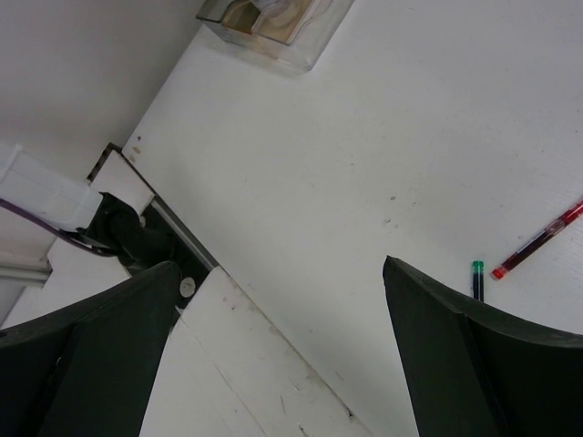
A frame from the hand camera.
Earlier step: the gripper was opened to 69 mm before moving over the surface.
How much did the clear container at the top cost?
Can't tell from the photo.
Camera-to-surface at column 553, row 350 range?
~5.4 cm
Of the point near column 364, row 137 and the black pen near column 476, row 278, which sits deeper in the scene?
the point near column 364, row 137
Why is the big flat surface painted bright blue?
The surface isn't blue; it is white or off-white.
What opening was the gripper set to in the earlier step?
The gripper was opened to 69 mm.
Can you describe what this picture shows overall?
A scuffed white surface fills most of the view, with two dark gripper fingers reaching in from the bottom. Two slim pen-like items lie on the right, and part of a clear container shows at the top. On the left there is a dark gap in the surface with some black and white equipment beside it.
